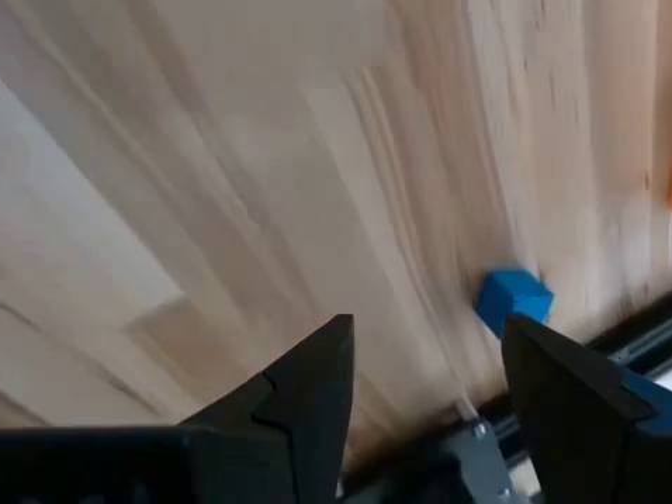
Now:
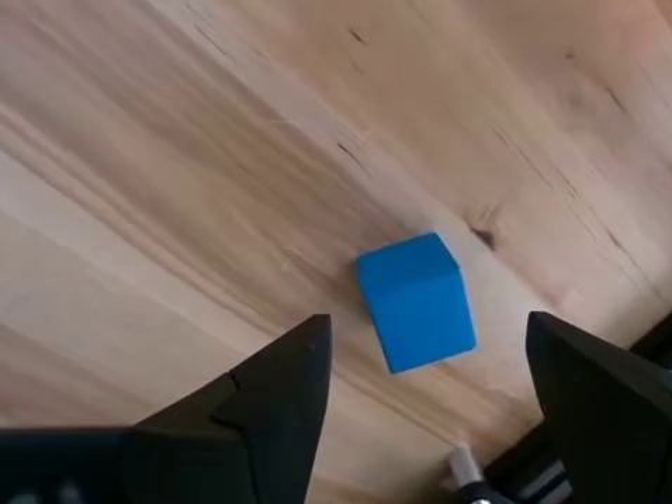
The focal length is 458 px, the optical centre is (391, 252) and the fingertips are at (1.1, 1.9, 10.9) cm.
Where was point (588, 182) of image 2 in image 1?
[592, 268]
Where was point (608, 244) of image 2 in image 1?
[583, 299]
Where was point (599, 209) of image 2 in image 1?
[589, 284]
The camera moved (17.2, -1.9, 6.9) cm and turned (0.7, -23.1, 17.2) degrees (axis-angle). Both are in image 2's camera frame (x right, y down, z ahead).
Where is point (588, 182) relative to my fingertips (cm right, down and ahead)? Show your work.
In image 1: (592, 268)
Lens distortion: small
Corrected for the turn = (592, 268) rotated by (-0.7, 23.1, -17.2) degrees = (870, 166)
Shift in x = 870 - 588 = 282 px
Pixels from centre = 870 - 391 = 479 px
Depth = (focal length * move right - pixels from centre * move ahead) / shift = (458 * 17.2 - 479 * 6.9) / 282 = (7877.6 - 3305.1) / 282 = 4572.5 / 282 = 16.2 cm
Right of the camera = (x - centre x) * depth / focal length = (588 - 391) * 16.2 / 458 = 7.0 cm
Down from the camera = (y - centre y) * depth / focal length = (182 - 252) * 16.2 / 458 = -2.5 cm
From the fingertips = (right, down, depth) - fingertips = (7.0, -2.5, 16.2) - (1.1, 1.9, 10.9) = (5.9, -4.4, 5.3) cm
Is that point where the fingertips would close? no
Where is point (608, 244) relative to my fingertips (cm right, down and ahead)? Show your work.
In image 1: (583, 299)
Lens distortion: small
Corrected for the turn = (583, 299) rotated by (-0.7, 23.1, -17.2) degrees = (869, 209)
Shift in x = 869 - 608 = 261 px
Pixels from centre = 869 - 391 = 478 px
Depth = (focal length * move right - pixels from centre * move ahead) / shift = (458 * 17.2 - 478 * 6.9) / 261 = (7877.6 - 3298.2) / 261 = 4579.4 / 261 = 17.5 cm
Right of the camera = (x - centre x) * depth / focal length = (608 - 391) * 17.5 / 458 = 8.3 cm
Down from the camera = (y - centre y) * depth / focal length = (244 - 252) * 17.5 / 458 = -0.3 cm
From the fingertips = (right, down, depth) - fingertips = (8.3, -0.3, 17.5) - (1.1, 1.9, 10.9) = (7.2, -2.2, 6.6) cm
Is that point where the fingertips would close? no
